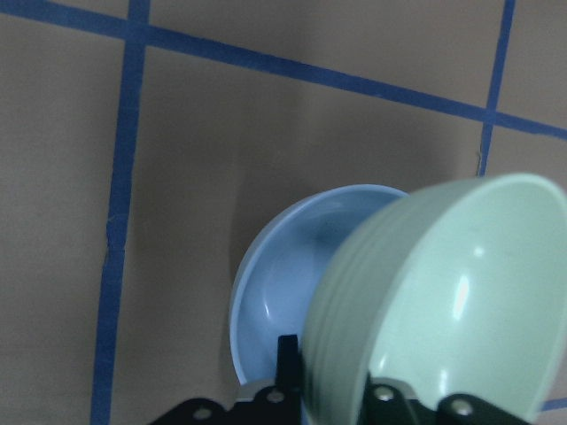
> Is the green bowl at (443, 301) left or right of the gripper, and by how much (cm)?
Right by 7.1 cm.
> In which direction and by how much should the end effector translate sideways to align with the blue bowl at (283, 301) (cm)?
Left by 1.4 cm.
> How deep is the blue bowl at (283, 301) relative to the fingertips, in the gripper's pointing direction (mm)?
84 mm.
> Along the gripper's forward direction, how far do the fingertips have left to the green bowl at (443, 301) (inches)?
2.3 in.
